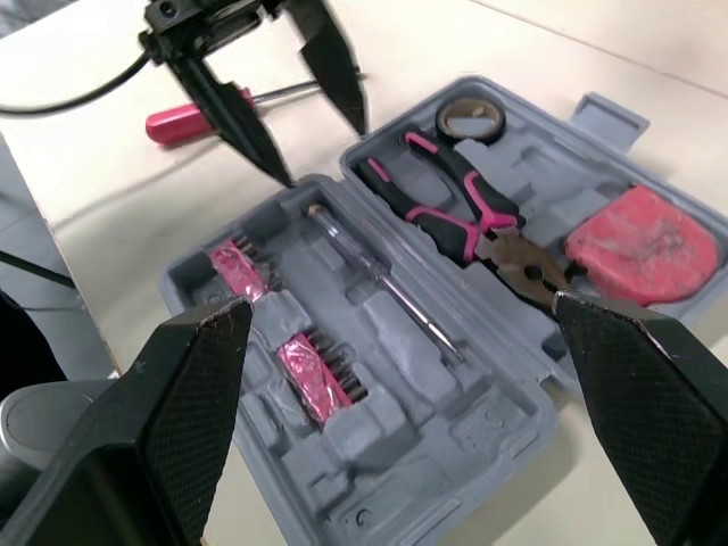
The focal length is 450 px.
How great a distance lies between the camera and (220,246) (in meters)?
0.27

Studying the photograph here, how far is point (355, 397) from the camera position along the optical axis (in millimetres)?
211

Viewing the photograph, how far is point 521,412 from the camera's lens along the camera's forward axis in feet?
0.63

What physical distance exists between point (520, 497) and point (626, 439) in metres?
0.12

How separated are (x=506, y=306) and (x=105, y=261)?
266mm

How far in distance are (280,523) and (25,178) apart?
1.207 ft

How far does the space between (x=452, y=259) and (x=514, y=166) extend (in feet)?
0.26

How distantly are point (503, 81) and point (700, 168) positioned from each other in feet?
0.47

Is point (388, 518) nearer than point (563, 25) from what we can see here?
Yes

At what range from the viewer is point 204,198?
0.32 meters

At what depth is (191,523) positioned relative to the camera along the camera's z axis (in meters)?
0.07

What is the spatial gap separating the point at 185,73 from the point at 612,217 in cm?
21.8

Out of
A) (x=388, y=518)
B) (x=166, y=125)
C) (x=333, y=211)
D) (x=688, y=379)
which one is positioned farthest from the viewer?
(x=166, y=125)

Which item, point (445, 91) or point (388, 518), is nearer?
point (388, 518)

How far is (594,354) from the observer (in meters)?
0.09

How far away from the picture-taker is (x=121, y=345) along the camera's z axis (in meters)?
0.27

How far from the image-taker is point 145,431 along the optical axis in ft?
0.19

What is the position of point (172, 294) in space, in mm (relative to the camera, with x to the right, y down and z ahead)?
(-110, 6, 259)

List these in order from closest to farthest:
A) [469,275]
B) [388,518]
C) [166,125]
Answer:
[388,518], [469,275], [166,125]

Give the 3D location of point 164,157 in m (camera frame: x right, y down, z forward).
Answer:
(-0.158, -0.100, 0.354)

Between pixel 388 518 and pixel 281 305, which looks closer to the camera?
pixel 388 518

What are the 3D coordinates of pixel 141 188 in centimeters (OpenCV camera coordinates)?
(-16.9, -7.3, 34.1)

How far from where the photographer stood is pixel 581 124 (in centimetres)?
26.0
